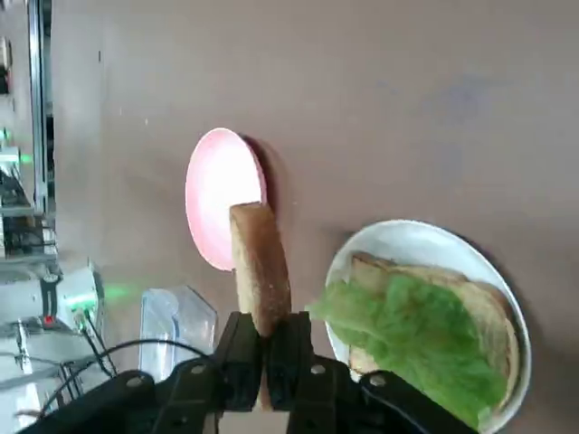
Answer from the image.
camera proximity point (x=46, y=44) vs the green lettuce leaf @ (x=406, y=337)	green lettuce leaf @ (x=406, y=337)
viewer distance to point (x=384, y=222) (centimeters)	30.7
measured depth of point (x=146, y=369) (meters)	0.600
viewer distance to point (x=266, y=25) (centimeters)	43.6
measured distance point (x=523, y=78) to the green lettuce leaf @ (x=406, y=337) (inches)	8.1
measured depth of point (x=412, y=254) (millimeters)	305
